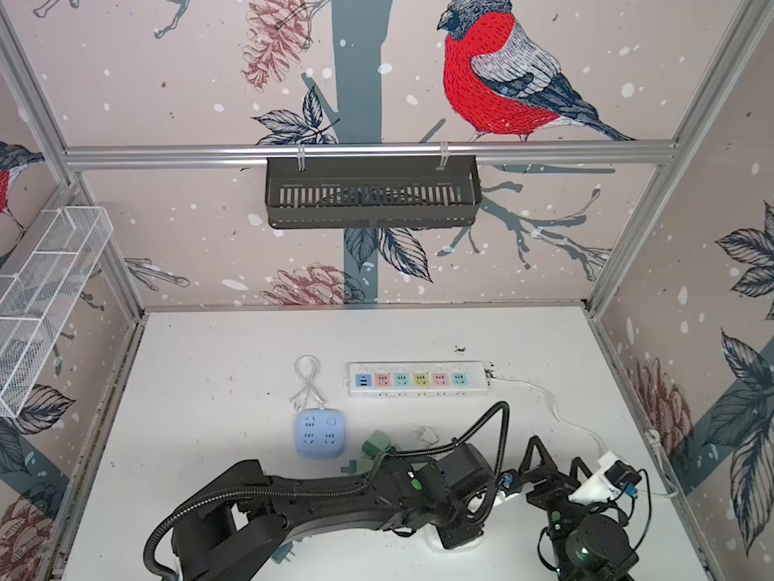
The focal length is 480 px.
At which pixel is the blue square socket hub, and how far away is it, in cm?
(319, 432), 98.2 cm
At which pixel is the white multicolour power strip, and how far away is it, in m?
(365, 379), 1.054 m
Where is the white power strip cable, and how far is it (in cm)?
(567, 424), 101.0 cm
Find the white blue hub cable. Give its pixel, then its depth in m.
(307, 366), 1.113 m
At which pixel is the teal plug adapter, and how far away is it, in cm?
(279, 556), 82.8 cm
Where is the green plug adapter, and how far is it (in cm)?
(379, 441), 98.4 cm
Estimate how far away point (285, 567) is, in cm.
83.8
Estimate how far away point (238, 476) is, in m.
0.50
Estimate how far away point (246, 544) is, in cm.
45.3
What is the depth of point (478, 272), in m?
1.21
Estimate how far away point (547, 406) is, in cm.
104.0
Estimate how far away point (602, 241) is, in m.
1.13
